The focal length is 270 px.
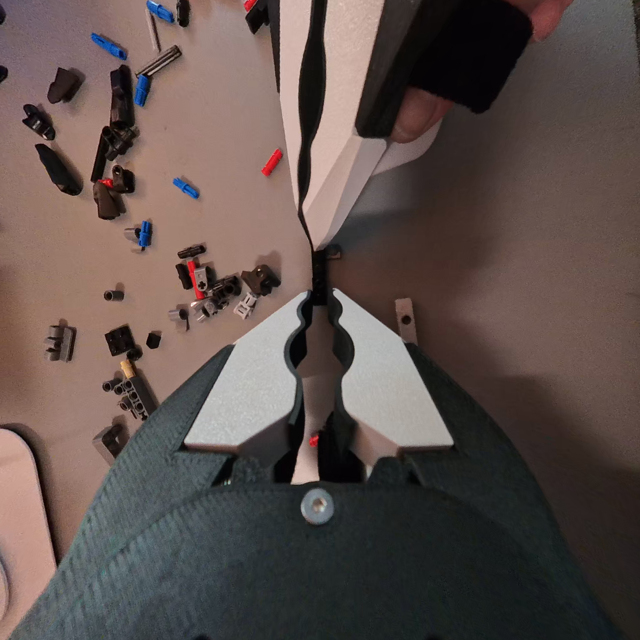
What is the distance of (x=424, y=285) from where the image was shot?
147 mm

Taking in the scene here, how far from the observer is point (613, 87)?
5.04 inches

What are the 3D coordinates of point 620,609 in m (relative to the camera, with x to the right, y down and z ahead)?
(0.155, 0.149, 0.138)

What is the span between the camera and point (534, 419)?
141 mm

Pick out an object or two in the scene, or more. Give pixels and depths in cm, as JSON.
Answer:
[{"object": "light grey beam", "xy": [404, 320], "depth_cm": 14.8}, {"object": "grey table", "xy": [519, 242], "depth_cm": 13.8}]

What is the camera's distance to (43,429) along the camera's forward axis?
0.196 meters

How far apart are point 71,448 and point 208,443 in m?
0.209

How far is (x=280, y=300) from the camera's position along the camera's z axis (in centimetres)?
16.2

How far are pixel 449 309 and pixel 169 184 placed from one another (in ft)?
0.608

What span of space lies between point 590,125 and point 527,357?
117 millimetres

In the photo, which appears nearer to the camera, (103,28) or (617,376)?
(617,376)

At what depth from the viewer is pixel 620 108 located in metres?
0.128

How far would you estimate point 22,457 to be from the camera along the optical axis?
0.196 m

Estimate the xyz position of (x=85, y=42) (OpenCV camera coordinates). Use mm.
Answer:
(-151, -179, 174)

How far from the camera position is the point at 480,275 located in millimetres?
142

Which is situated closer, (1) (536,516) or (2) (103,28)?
(1) (536,516)

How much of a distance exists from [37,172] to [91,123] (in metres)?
0.053

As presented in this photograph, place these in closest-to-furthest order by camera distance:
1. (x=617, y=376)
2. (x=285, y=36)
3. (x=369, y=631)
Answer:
(x=369, y=631), (x=285, y=36), (x=617, y=376)
